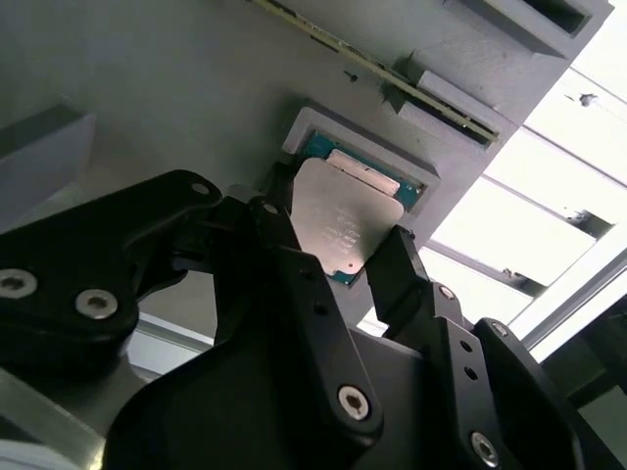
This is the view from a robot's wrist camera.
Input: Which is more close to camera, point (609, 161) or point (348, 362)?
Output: point (348, 362)
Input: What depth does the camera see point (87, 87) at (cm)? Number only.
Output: 14.0
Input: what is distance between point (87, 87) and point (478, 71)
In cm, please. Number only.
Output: 13.9
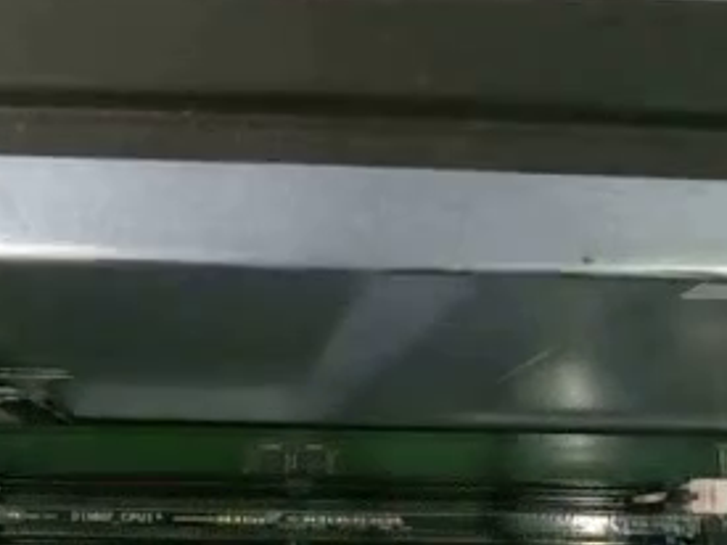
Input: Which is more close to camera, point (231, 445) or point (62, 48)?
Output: point (62, 48)
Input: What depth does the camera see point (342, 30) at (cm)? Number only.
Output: 7.0
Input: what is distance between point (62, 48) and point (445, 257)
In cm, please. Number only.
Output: 2.8
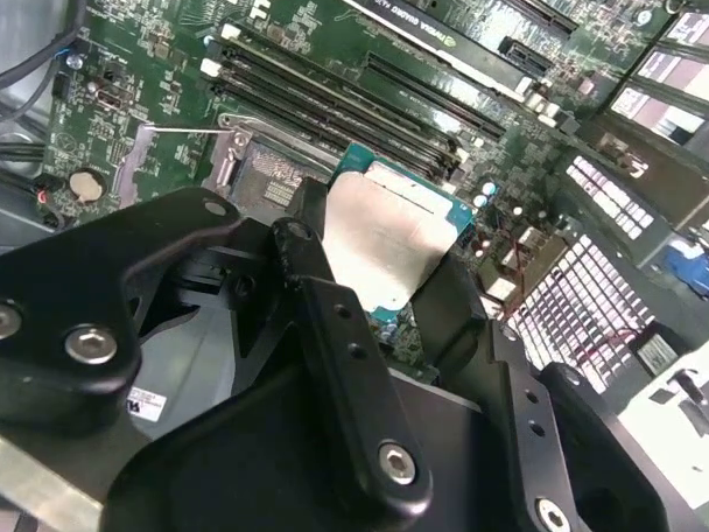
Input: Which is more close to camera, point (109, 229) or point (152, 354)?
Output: point (109, 229)
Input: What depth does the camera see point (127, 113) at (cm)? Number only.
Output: 27.1
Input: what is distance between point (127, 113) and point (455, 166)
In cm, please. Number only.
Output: 19.6
